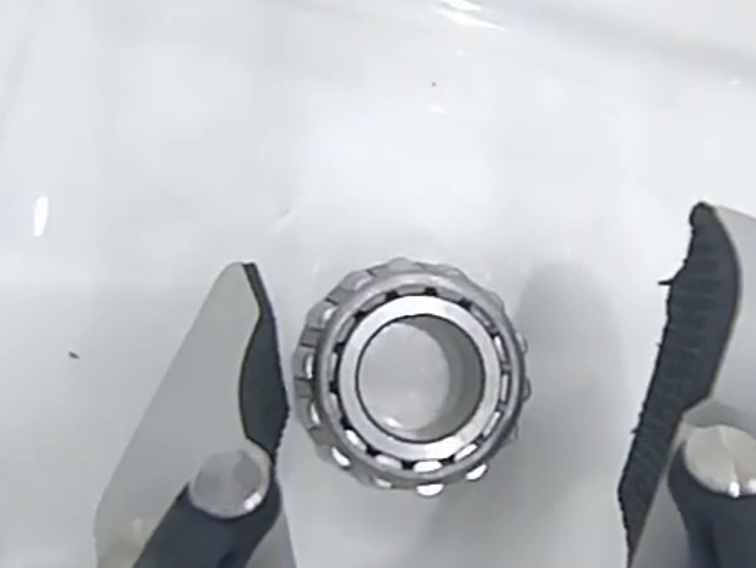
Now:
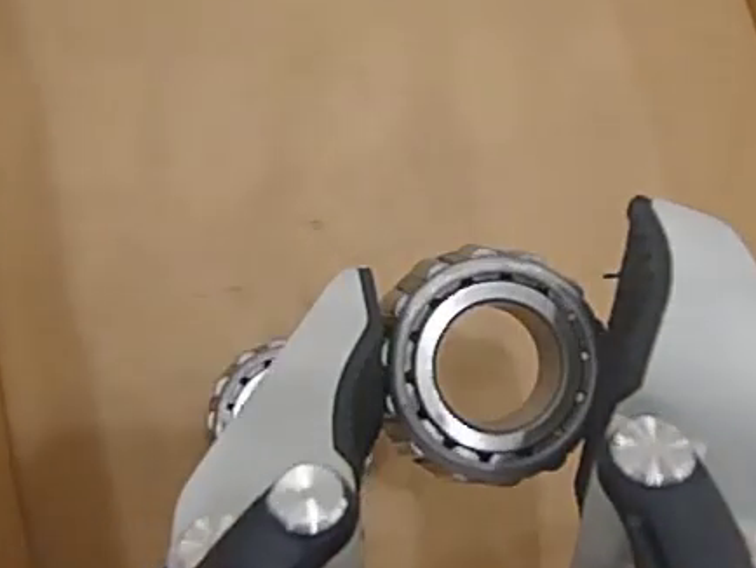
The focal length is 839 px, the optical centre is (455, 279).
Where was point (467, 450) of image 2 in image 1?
moved
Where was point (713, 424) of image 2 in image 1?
moved
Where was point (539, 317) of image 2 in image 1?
moved
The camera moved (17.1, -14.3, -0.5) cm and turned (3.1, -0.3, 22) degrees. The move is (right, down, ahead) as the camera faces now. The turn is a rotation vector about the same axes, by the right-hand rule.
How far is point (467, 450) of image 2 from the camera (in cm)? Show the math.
Same point in image 1: it moved, so can't triangulate
Depth by eye ~ 12.1 cm
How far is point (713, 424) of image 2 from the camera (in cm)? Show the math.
Same point in image 1: it moved, so can't triangulate
Depth by eye ~ 9.3 cm
